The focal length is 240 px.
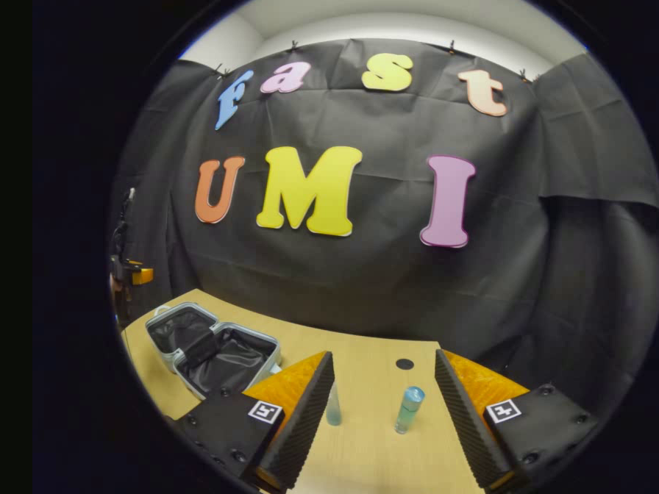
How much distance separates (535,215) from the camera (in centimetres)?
62.3

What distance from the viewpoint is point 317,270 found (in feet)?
2.640

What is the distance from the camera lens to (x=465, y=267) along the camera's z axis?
2.275 feet

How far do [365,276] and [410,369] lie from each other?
1.180 feet

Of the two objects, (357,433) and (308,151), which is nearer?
(357,433)

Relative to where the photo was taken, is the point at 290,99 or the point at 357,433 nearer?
the point at 357,433

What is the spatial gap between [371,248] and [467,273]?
333 mm

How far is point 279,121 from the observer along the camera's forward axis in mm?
773

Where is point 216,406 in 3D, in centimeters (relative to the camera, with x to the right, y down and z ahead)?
(-5.2, 6.9, 6.9)

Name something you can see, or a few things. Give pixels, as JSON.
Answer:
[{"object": "wooden table", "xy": [371, 453]}, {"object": "suitcase", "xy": [212, 350]}]

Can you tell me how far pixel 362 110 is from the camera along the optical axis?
71.4cm

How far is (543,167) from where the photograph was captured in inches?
23.53

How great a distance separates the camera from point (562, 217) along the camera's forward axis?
574 millimetres

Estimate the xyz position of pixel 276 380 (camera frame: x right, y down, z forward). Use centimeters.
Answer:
(-3.2, 7.6, 10.6)

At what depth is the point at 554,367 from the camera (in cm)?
46.7

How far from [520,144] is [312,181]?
76.3cm

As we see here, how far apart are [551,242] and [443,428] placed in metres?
0.824
